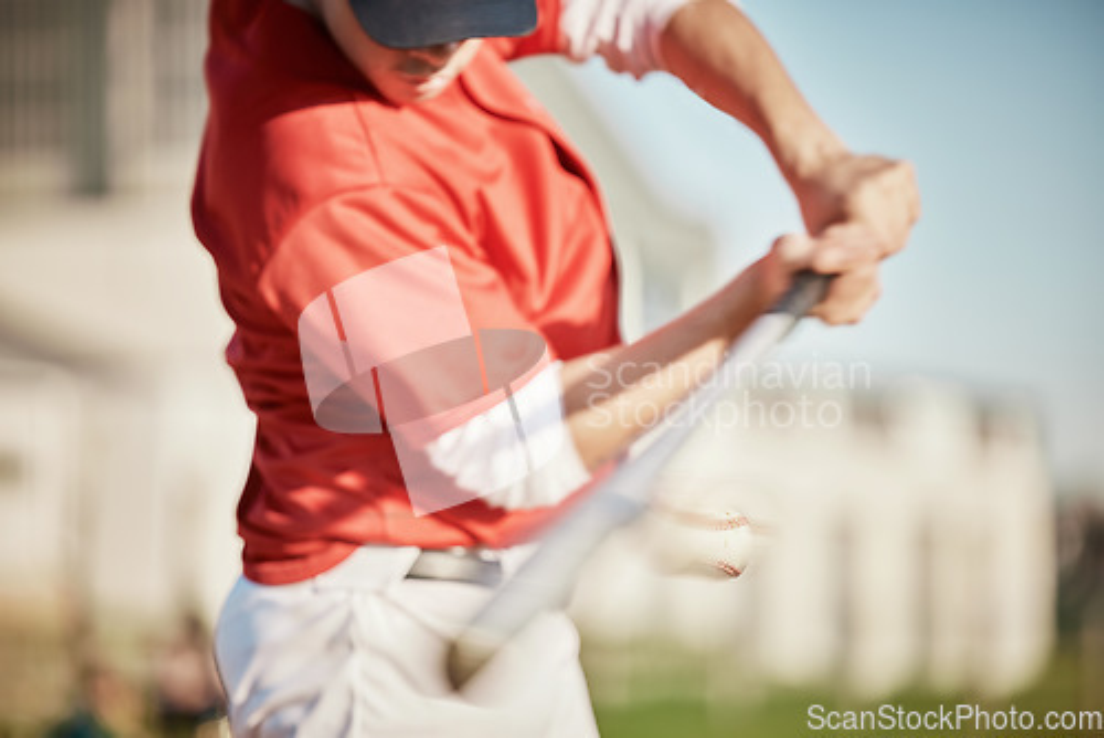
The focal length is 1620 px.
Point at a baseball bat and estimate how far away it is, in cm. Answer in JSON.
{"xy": [614, 498], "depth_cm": 158.3}
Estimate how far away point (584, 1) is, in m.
1.830
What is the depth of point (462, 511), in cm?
177.0
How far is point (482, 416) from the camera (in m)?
1.708
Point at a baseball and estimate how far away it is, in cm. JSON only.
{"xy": [698, 542], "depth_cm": 170.1}
